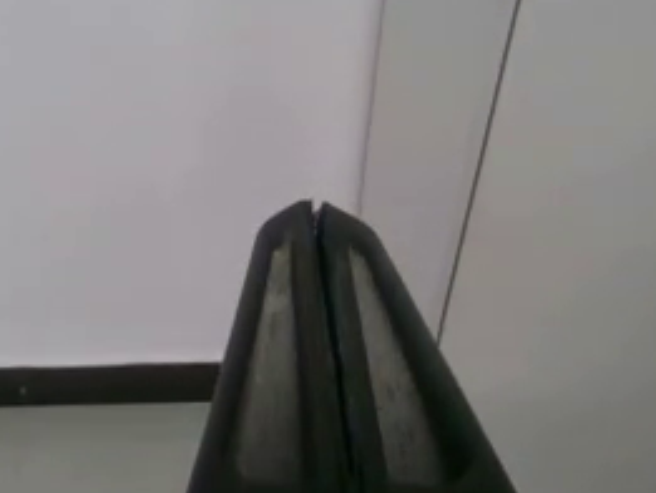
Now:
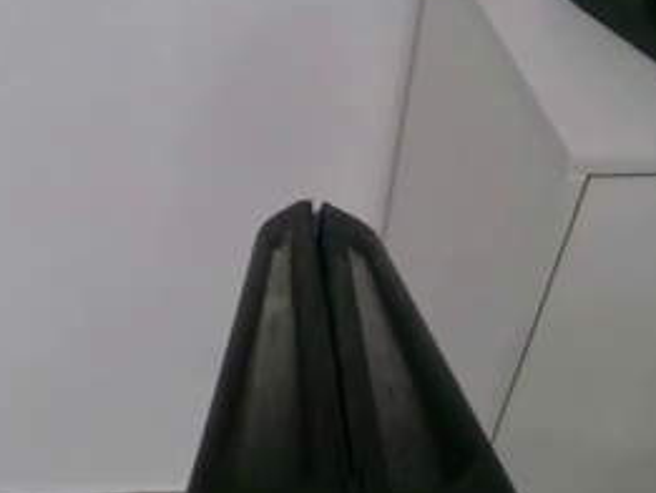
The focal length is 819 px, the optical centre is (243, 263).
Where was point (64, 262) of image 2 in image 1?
[63, 93]
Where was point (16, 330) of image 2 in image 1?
[17, 172]
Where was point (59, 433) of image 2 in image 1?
[61, 294]
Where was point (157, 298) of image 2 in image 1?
[155, 135]
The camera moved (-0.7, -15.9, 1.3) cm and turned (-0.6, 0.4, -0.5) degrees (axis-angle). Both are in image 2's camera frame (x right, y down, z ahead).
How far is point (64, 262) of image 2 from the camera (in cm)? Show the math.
Match in image 1: (63, 93)
Lens distortion: small
With the camera's turn undone = (63, 93) rotated by (0.6, -0.4, 0.5) degrees = (58, 82)
Disparity in y = 82 − 262 = -180 px
Pixels from centre = 82 − 263 = -181 px
Depth = (focal length × move down − pixels from centre × move ahead) / disparity = (819 × (-15.9) − (-181) × 1.3) / (-180) = (-13022.1 − (-235.3)) / (-180) = -12786.8 / (-180) = 71.0 cm
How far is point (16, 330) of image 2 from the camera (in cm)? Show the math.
Match in image 1: (17, 172)
Lens distortion: small
With the camera's turn undone = (17, 172) rotated by (0.6, -0.4, 0.5) degrees = (11, 161)
Disparity in y = 161 − 330 = -169 px
Pixels from centre = 161 − 263 = -102 px
Depth = (focal length × move down − pixels from centre × move ahead) / disparity = (819 × (-15.9) − (-102) × 1.3) / (-169) = (-13022.1 − (-132.6)) / (-169) = -12889.5 / (-169) = 76.3 cm
